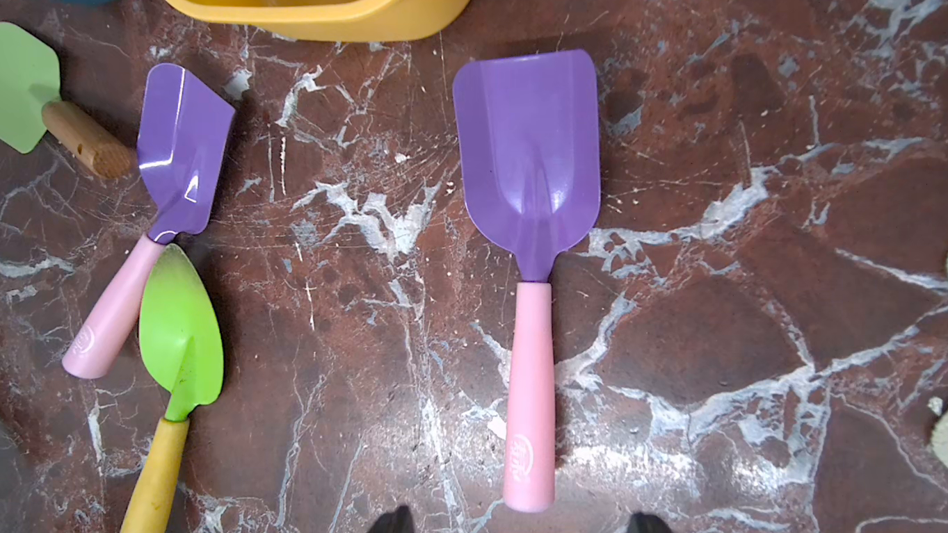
Shifting my gaze from the yellow handle at (149, 505) to the purple shovel at (528, 156) in this shot, do my eyes move left or right? -> Right.
Does the yellow handle at (149, 505) come after or before the image centre in a right-to-left scan? -> After.
Which of the yellow handle at (149, 505) or the purple shovel at (528, 156) sits with a smaller gap to the image's upper border? -> The purple shovel.
